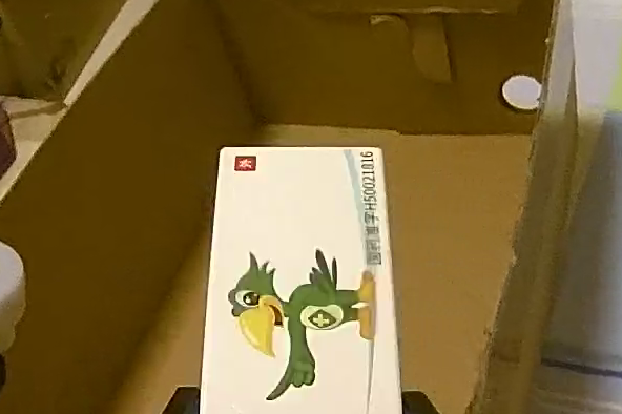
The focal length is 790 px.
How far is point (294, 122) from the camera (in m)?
0.51
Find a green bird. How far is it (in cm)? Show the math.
Position in the image: (315, 307)
Opposite edges: (243, 334), (372, 281)
Span in the image = √((372 − 243)² + (334 − 281)²) = 139 px
Physical span ≈ 2.6 cm
Depth = focal length × physical span ÷ span in the image = 790 × 2.6 ÷ 139 = 14.8 cm
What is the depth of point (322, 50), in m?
0.45
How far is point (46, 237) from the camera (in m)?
0.35
